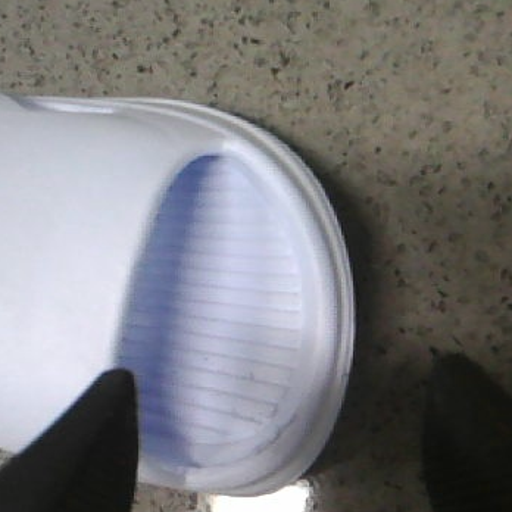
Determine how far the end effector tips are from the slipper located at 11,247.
8.4 centimetres
